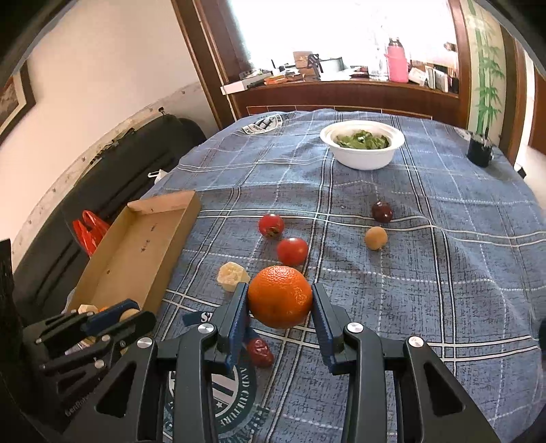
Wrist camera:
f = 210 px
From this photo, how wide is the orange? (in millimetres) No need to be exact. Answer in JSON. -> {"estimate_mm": 34}
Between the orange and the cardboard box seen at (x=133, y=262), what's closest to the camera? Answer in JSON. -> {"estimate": "orange"}
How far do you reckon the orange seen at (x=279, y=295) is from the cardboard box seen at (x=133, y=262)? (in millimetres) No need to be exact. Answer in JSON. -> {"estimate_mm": 323}
